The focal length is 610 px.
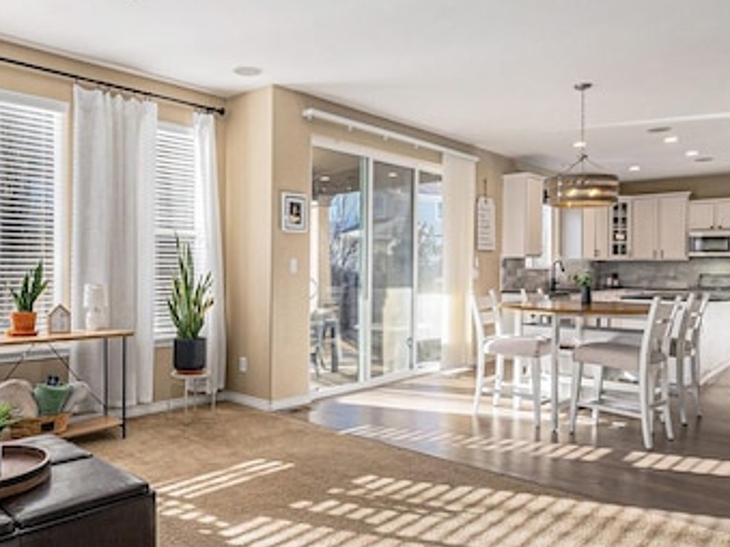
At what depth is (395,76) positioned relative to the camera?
488 cm

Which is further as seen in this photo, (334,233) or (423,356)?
(423,356)

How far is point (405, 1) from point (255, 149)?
213cm

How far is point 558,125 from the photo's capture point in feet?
21.5

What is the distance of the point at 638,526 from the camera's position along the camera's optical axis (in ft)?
9.87

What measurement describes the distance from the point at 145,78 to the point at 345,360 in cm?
317

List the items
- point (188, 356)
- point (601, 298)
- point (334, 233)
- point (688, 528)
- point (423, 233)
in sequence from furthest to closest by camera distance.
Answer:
point (601, 298) > point (423, 233) > point (334, 233) > point (188, 356) > point (688, 528)

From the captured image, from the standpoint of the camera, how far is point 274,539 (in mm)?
2706

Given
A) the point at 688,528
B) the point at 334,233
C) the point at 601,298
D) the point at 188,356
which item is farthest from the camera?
the point at 601,298

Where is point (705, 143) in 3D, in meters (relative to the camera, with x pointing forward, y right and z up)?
(7.39, 3.88, 1.51)

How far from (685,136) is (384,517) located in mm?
5897

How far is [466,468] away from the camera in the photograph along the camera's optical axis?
3735 mm

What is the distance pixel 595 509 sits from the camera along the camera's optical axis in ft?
10.5

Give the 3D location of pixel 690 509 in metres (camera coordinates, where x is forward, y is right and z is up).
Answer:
(3.23, 1.61, -1.17)

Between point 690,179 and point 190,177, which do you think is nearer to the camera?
point 190,177

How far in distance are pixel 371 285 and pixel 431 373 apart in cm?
143

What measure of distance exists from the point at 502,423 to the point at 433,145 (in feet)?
10.9

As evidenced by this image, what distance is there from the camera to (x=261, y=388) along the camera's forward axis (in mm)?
5104

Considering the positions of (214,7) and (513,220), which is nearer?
(214,7)

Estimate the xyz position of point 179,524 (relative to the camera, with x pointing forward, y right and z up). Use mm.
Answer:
(2829, -875, -1172)

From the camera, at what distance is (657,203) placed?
33.2ft

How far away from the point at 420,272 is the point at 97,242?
12.1 feet

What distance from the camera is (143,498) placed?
1973 millimetres
